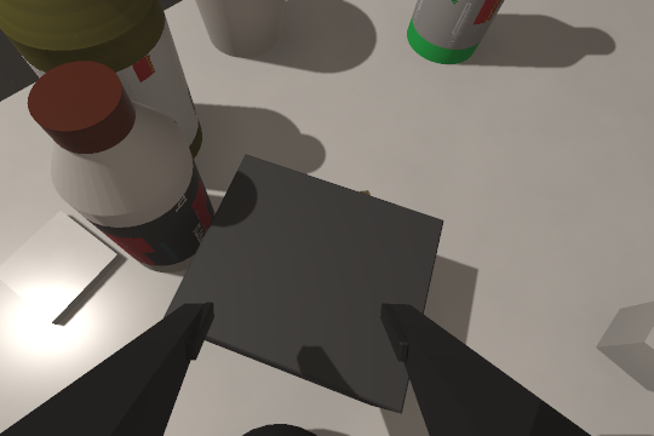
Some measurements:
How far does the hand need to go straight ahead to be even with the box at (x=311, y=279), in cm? Approx. 5.3 centimetres.
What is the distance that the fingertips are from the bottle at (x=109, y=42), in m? Approx. 0.135 metres.
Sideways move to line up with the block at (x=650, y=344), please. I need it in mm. Right: 178 millimetres.
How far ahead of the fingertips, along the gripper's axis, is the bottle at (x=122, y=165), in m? Approx. 0.039 metres.
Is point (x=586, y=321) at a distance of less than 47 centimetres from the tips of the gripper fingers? Yep.
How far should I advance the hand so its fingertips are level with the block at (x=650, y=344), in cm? Approx. 6.6 centimetres.
